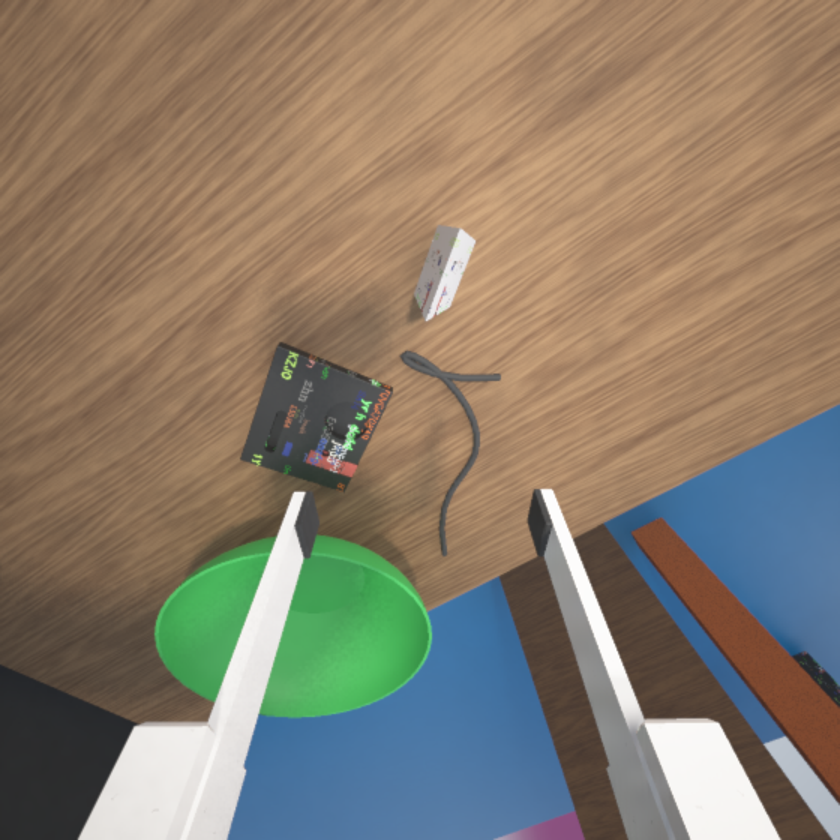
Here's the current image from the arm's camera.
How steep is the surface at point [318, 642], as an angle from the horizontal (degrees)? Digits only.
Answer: 40
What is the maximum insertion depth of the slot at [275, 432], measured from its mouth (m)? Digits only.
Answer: 0.01
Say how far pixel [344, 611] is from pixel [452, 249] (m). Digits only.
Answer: 0.36
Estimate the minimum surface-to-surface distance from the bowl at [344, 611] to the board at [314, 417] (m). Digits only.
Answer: 0.04
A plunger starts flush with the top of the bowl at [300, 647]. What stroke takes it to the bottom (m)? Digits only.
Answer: 0.07
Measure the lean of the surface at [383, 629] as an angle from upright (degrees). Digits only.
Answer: 46
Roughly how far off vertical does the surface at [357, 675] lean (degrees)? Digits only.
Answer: 33
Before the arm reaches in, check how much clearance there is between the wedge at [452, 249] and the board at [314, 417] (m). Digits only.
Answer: 0.07
